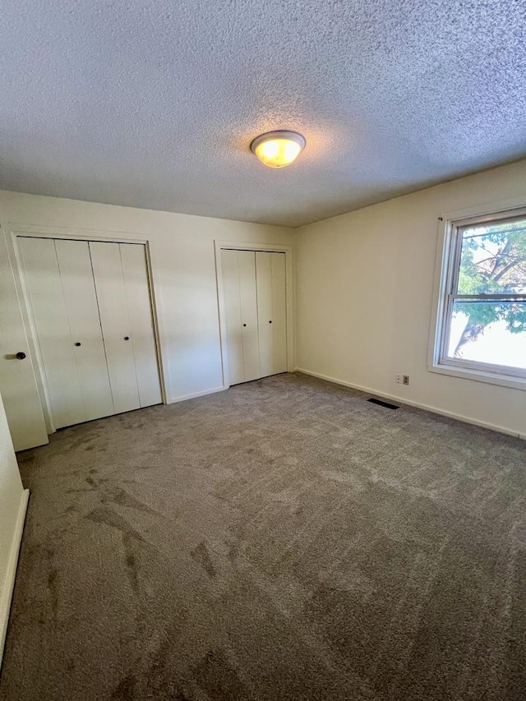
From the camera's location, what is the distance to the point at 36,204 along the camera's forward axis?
8.70ft

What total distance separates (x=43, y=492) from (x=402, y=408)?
344 centimetres

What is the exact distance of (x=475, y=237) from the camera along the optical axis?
2.68m

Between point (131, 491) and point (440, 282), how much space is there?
3.39m

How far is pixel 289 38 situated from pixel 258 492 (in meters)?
2.39

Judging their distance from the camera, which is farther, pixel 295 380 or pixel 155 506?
pixel 295 380

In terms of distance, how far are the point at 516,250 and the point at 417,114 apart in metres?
1.66

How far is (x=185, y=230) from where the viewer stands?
137 inches

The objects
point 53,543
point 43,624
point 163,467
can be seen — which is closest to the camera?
point 43,624

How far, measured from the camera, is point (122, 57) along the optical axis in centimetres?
116

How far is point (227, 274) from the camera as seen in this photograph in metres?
3.91

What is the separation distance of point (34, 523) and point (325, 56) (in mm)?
2961

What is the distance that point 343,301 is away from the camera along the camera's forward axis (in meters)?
3.89

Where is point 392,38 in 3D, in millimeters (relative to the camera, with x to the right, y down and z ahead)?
(515, -1241, 1104)

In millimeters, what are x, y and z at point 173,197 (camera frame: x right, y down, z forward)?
(-915, -1568, 2848)

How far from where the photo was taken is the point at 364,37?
1097mm

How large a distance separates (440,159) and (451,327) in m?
1.59

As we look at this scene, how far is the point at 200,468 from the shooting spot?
2250mm

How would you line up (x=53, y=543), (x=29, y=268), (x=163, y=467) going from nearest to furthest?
(x=53, y=543) < (x=163, y=467) < (x=29, y=268)

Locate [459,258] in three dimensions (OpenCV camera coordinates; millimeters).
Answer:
(1976, -924, 2787)

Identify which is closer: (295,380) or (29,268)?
(29,268)

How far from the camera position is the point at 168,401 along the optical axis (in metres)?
3.62
